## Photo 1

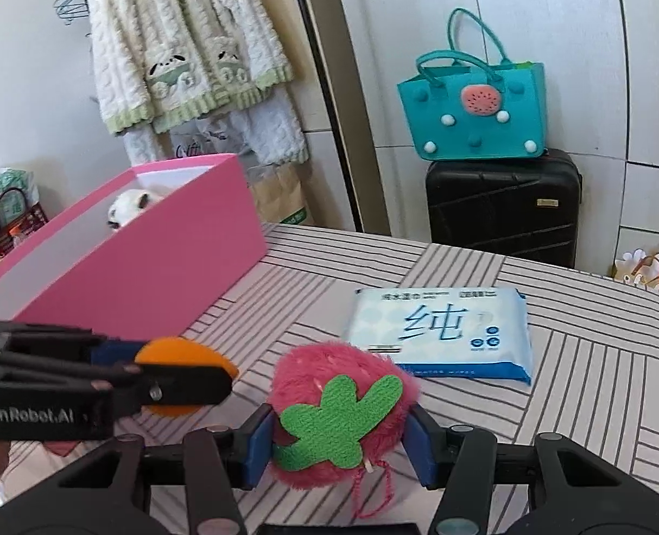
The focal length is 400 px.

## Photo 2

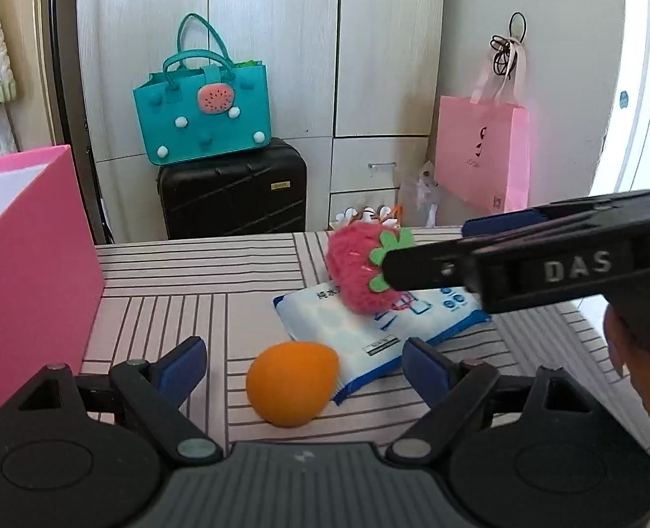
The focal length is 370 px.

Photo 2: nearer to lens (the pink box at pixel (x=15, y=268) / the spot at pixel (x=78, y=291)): The pink box at pixel (x=15, y=268).
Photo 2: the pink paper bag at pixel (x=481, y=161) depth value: 0.801 m.
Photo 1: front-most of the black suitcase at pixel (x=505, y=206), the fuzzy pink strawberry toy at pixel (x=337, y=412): The fuzzy pink strawberry toy.
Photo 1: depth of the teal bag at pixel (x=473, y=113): 0.762 m.
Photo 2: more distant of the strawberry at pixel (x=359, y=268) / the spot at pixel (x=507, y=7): The spot at pixel (x=507, y=7).
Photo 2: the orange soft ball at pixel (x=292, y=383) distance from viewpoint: 0.159 m.
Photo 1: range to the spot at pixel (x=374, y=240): 0.385 m.
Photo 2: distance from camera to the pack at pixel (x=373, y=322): 0.219 m.
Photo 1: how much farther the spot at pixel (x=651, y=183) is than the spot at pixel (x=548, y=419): 0.576 m.
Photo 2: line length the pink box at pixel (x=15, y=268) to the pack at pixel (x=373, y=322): 0.195 m.
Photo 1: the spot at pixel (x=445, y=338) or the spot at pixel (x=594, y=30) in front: The spot at pixel (x=445, y=338).
